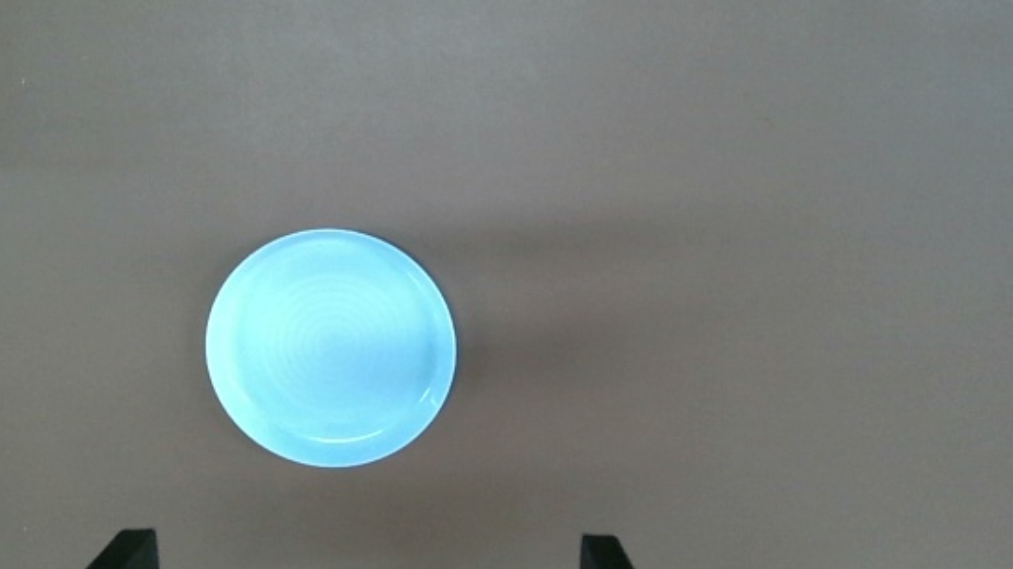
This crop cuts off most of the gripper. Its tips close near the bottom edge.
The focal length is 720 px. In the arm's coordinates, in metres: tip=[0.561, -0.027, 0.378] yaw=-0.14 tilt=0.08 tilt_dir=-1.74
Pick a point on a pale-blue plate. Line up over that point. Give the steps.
Pale-blue plate: at (331, 347)
Where the gripper would land: (404, 273)
Error right in the picture ≈ -0.057 m
Error up in the picture ≈ -0.055 m
Picture right, in the arm's axes = (cos(yaw), sin(yaw)) = (cos(-0.14), sin(-0.14)) = (0.990, -0.140)
Picture up, in the arm's axes = (-sin(yaw), cos(yaw)) = (0.140, 0.990)
Move = error right × picture right + error up × picture up = -0.057 × (0.990, -0.140) + (-0.055) × (0.140, 0.990) = (-0.064, -0.046) m
Goal = tip + move = (0.561, -0.027) + (-0.064, -0.046) = (0.497, -0.073) m
Length of the move = √((-0.064)² + (-0.046)²) = 0.079 m
Lined up already (within 0.02 m)? 0.079 ≥ 0.02, so no
